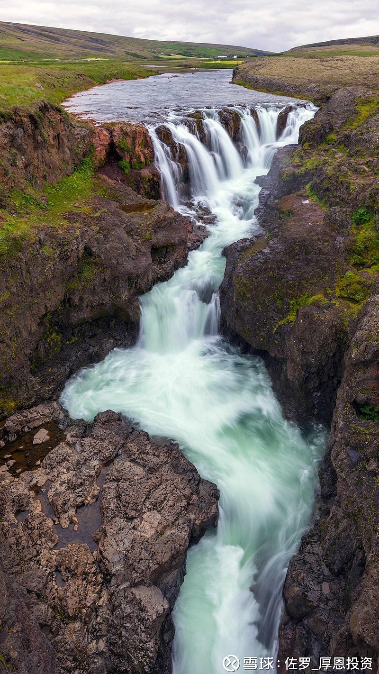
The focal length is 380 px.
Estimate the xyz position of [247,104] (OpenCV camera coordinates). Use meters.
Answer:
(5.14, -20.52, 33.31)

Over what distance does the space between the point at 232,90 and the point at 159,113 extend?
71.1 ft

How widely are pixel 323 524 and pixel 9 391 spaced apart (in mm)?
10143

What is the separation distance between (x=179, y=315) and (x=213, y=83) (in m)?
50.2

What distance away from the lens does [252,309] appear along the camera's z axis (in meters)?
13.8

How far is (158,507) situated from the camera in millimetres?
9500

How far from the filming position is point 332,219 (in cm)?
1530

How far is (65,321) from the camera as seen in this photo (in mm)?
14477

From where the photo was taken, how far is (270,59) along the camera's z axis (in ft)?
217

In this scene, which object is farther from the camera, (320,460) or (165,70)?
(165,70)

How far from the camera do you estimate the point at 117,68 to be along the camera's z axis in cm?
5809

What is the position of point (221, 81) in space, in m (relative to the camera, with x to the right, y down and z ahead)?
(4.80, -37.83, 55.72)

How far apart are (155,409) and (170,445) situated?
2107 millimetres

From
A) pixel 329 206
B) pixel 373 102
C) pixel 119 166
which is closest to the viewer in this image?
pixel 329 206

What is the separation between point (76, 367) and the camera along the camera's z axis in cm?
1471

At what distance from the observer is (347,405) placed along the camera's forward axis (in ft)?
31.7

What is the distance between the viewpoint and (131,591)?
798 cm

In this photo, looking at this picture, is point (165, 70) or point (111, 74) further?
point (165, 70)

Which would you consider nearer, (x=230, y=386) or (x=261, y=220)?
(x=230, y=386)

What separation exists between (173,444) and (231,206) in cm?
1613

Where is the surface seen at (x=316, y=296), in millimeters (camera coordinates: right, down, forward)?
(4322, -1360, 12789)

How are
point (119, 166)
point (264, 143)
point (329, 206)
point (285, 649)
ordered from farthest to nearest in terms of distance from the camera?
point (264, 143)
point (119, 166)
point (329, 206)
point (285, 649)

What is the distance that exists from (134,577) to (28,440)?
17.8ft
